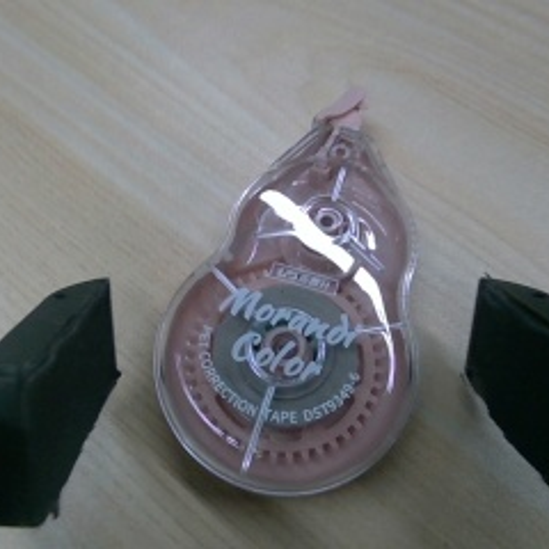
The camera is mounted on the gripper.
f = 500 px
Can you tell whether the correction tape at <287, 364> is broader than 0.1 metres? Write 1 for yes and 0 for no. 0
Measure the correction tape at <287, 364> for me, longest side. Use meters. 0.070 metres
